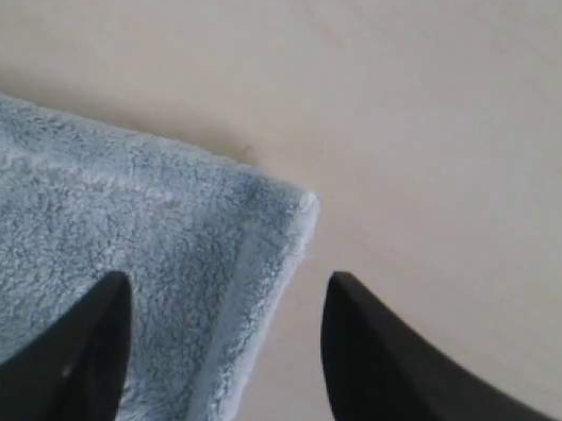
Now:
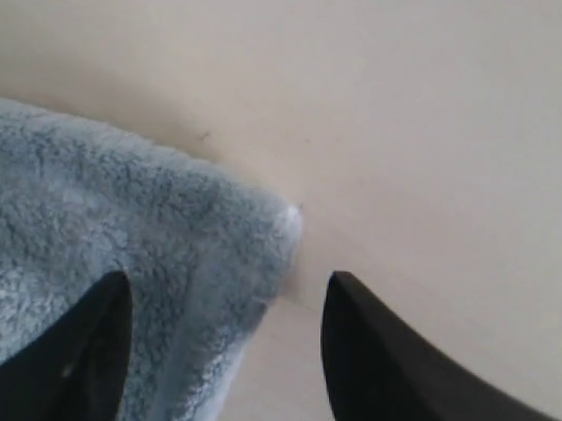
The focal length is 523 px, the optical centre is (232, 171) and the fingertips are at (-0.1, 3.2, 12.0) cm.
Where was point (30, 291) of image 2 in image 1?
[119, 264]
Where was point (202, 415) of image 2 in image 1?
[250, 346]
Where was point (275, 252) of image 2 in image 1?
[301, 223]
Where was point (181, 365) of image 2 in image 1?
[233, 310]
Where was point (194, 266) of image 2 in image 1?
[240, 241]
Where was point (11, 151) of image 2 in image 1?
[114, 159]
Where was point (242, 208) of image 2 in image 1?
[276, 194]
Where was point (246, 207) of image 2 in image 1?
[280, 194]
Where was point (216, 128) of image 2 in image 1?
[255, 143]
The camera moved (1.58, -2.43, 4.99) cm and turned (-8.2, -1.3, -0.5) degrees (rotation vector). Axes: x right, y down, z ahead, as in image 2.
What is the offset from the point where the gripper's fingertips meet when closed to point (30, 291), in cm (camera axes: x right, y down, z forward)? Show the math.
Same point in image 1: (119, 264)
Lens distortion: small
With the camera's turn undone = (119, 264) rotated by (8.2, 1.3, 0.5) degrees = (132, 187)
Parallax in y = 187 − 291 = -104 px
Pixels from centre = 187 − 171 = 16 px
Depth = (focal length × move down − pixels from centre × move ahead) ÷ parallax = (523 × (-2.43) − 16 × 4.99) ÷ (-104) = (-1270.89 − 79.84) ÷ (-104) = -1350.73 ÷ (-104) = 13.0 cm
Right of the camera = (x − centre x) × depth ÷ focal length = (30 − 232) × 13.0 ÷ 523 = -5.0 cm
Down from the camera = (y − centre y) × depth ÷ focal length = (291 − 171) × 13.0 ÷ 523 = 3.0 cm
From the fingertips = (right, down, depth) − fingertips = (-5.0, 3.0, 13.0) − (-0.1, 3.2, 12.0) = (-4.9, -0.2, 1.0) cm
Would closing now pinch that exact spot? maybe
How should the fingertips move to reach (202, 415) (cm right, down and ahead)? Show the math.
Same point in image 1: (250, 346)
Lens distortion: small
With the camera's turn undone = (250, 346) rotated by (8.2, 1.3, 0.5) degrees = (260, 266)
Parallax in y = 266 − 415 = -149 px
Pixels from centre = 266 − 171 = 95 px
Depth = (focal length × move down − pixels from centre × move ahead) ÷ parallax = (523 × (-2.43) − 95 × 4.99) ÷ (-149) = (-1270.89 − 474.05) ÷ (-149) = -1744.94 ÷ (-149) = 11.7 cm
Right of the camera = (x − centre x) × depth ÷ focal length = (202 − 232) × 11.7 ÷ 523 = -0.7 cm
Down from the camera = (y − centre y) × depth ÷ focal length = (415 − 171) × 11.7 ÷ 523 = 5.5 cm
From the fingertips = (right, down, depth) − fingertips = (-0.7, 5.5, 11.7) − (-0.1, 3.2, 12.0) = (-0.6, 2.3, -0.3) cm
Would closing now pinch that exact spot? no
